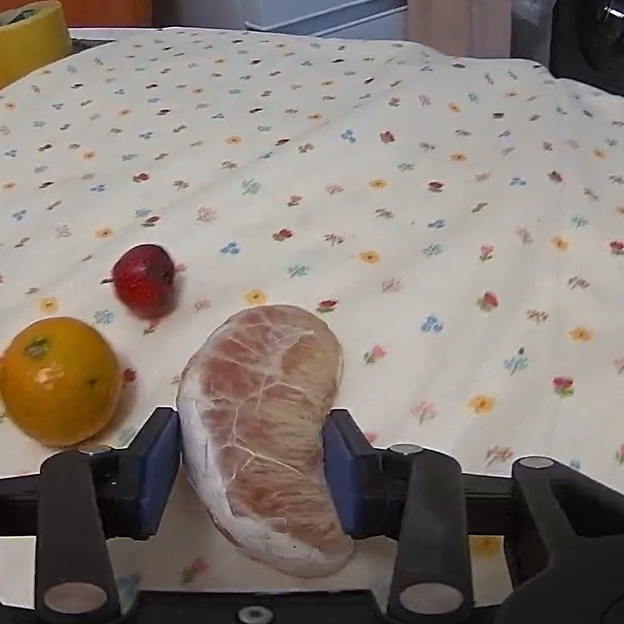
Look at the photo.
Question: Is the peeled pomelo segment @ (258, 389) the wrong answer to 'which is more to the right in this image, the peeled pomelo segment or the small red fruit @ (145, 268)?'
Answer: No.

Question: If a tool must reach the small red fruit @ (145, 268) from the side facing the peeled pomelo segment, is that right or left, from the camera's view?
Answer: Right.

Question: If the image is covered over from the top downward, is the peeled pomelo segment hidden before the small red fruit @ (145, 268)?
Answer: No.

